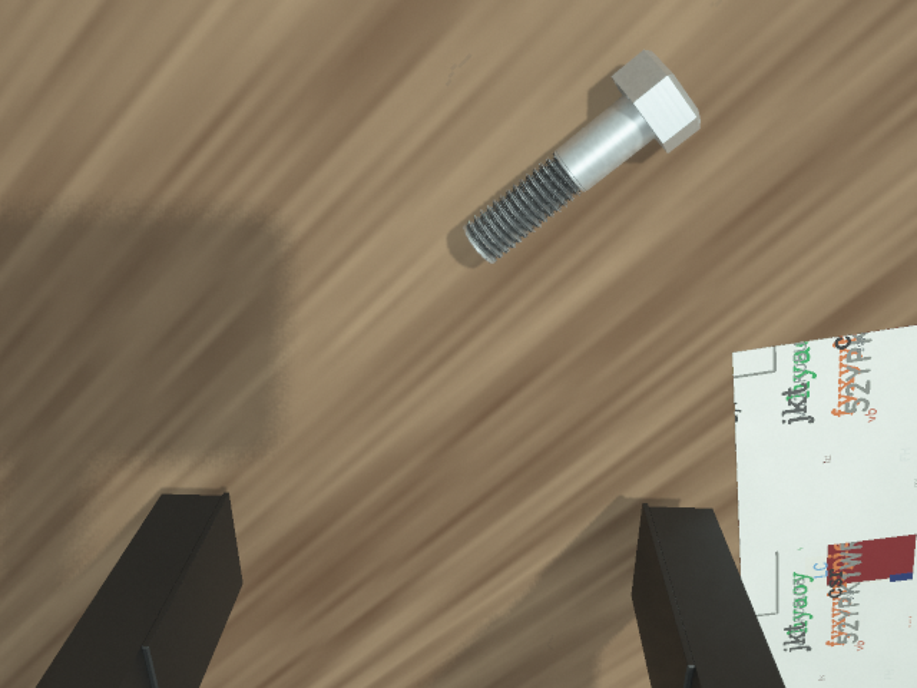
Q: Based on the hand-eye camera, up or down to aim at the bolt?
A: Up.
Q: What side-to-side motion aligns the claw with the bolt (m)?
A: 0.024 m right.
Q: In the image from the wrist camera, what shift lines the gripper up on the spot at [485, 154] (m)?
A: 0.009 m right and 0.073 m up.
